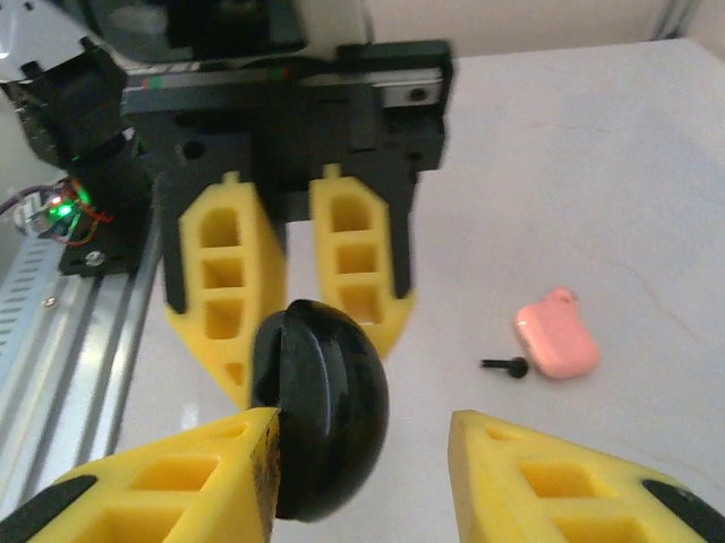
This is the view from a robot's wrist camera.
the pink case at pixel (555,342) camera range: 31.0cm
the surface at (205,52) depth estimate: 11.0cm
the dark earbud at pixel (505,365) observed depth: 31.2cm
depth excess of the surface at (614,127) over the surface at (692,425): 21.6cm
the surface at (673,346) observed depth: 32.7cm
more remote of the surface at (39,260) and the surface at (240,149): the surface at (39,260)
